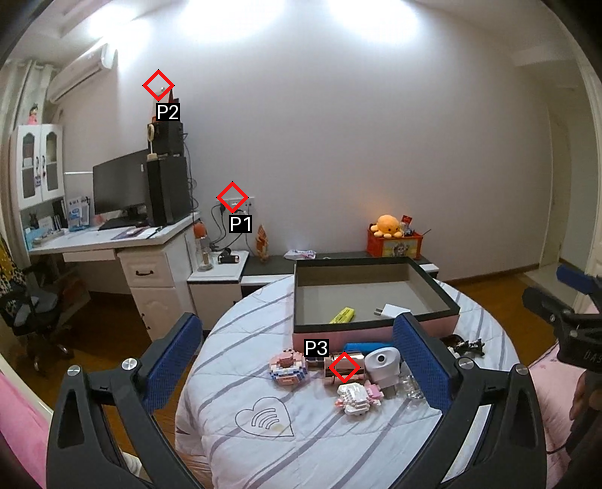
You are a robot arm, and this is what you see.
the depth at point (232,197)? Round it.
137 centimeters
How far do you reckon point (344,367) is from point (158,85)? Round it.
178 centimeters
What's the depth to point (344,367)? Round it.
25 centimeters
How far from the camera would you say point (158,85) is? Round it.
107 centimeters
